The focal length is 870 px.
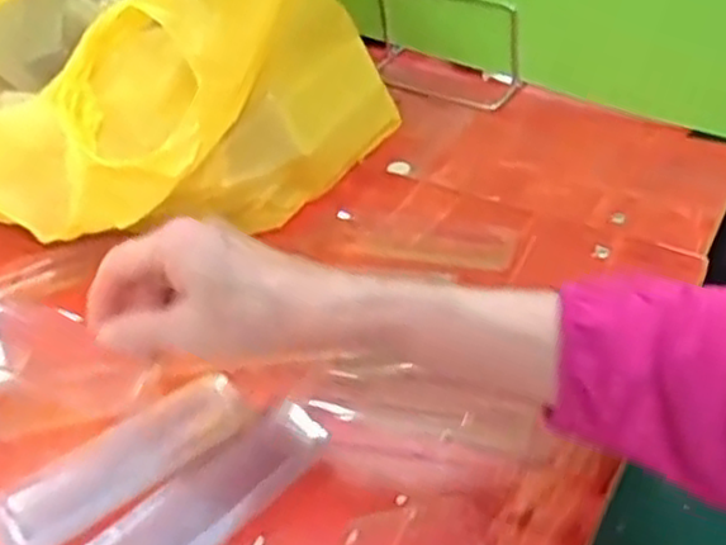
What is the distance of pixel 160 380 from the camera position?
0.543 metres

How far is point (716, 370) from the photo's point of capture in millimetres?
382

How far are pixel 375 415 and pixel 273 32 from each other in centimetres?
29.1

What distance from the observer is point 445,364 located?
448mm

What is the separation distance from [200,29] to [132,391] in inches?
9.02

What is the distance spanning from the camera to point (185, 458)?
511mm

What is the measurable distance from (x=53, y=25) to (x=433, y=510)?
0.479m

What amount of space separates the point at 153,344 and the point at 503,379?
0.183 metres

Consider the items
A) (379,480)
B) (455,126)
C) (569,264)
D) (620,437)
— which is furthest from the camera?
(455,126)

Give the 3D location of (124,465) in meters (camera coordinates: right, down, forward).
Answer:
(-0.130, 0.106, 0.510)

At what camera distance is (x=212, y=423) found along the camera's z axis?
20.58 inches

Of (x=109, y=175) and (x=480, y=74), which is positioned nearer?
(x=109, y=175)

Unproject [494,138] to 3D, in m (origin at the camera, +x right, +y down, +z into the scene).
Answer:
(0.115, -0.117, 0.743)

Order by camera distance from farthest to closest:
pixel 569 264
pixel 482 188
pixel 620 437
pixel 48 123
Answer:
pixel 482 188 > pixel 569 264 > pixel 48 123 > pixel 620 437

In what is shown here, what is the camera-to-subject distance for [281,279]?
0.446 m

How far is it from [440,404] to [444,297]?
11.8cm

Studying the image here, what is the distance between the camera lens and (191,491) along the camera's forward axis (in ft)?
1.628

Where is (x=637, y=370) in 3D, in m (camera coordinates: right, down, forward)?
(0.128, 0.046, 0.395)

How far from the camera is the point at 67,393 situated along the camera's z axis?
556mm

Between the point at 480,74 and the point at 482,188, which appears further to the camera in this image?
the point at 480,74

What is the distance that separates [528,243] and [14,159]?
34.4cm

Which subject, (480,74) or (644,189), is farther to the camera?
(480,74)

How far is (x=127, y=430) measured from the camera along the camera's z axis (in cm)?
52.4
